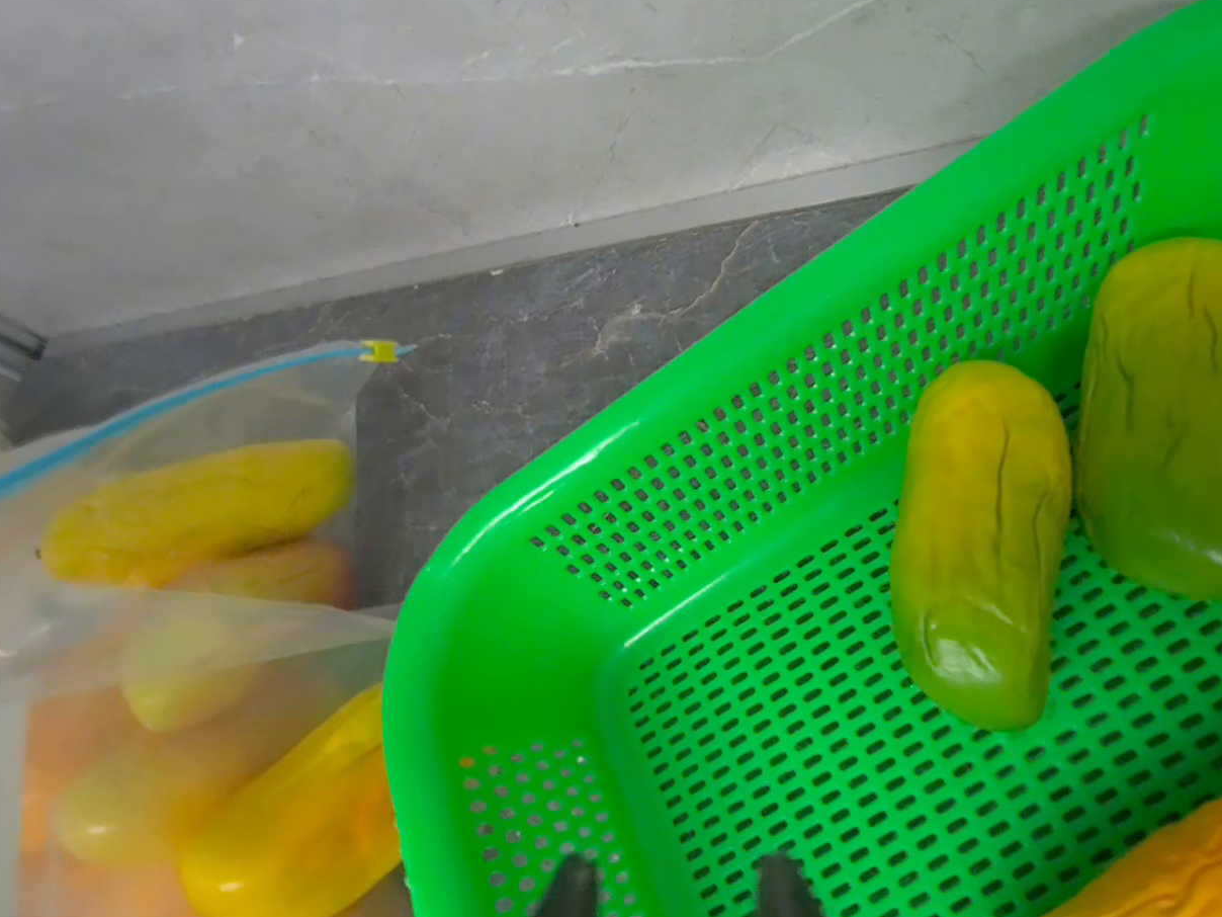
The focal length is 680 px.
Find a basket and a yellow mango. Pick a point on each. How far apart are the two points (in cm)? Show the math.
Basket: at (664, 707), depth: about 29.0 cm
Yellow mango: at (292, 851), depth: about 24.3 cm
Offset across the image: about 13.6 cm
Depth offset = 29.0 - 24.3 = 4.7 cm
Total distance = sqrt(offset across the image^2 + depth offset^2) = sqrt(13.6^2 + 4.7^2) = 14.4 cm
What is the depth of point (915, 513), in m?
0.23
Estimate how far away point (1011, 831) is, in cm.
22.9
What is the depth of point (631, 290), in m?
0.37
